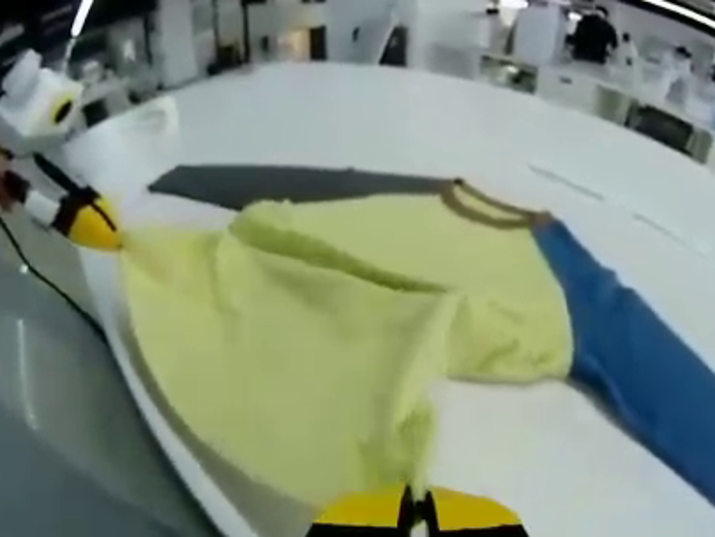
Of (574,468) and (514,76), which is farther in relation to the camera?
(514,76)

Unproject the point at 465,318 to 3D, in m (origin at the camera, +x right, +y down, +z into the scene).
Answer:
(0.077, 0.036, 0.260)

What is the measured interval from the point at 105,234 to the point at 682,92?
8.516ft

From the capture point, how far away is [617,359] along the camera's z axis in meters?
0.232

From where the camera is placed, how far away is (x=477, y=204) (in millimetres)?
417

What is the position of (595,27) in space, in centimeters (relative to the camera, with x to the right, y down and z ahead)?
(241.1, -283.5, 289.1)

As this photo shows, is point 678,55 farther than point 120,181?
Yes

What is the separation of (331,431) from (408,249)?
0.199m

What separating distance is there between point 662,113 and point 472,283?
3253mm

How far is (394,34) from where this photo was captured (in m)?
2.433

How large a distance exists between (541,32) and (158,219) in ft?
8.146

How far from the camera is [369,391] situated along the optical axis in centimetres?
21.8

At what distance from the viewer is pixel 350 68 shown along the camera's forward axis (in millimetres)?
1331

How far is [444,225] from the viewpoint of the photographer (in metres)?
0.384

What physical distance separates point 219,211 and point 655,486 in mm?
514

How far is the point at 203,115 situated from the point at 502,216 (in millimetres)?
872

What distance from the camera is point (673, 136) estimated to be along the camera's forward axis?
212.8cm

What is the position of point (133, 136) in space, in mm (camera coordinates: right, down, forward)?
(-655, -396, 896)

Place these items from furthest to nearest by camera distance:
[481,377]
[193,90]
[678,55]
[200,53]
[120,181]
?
[200,53] > [678,55] > [193,90] > [120,181] > [481,377]

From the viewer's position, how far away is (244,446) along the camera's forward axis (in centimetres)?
20.2

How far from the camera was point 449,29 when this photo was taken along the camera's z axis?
244.6 cm

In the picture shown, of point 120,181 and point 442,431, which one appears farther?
point 120,181

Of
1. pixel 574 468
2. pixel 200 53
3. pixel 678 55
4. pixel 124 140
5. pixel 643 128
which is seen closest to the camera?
pixel 574 468
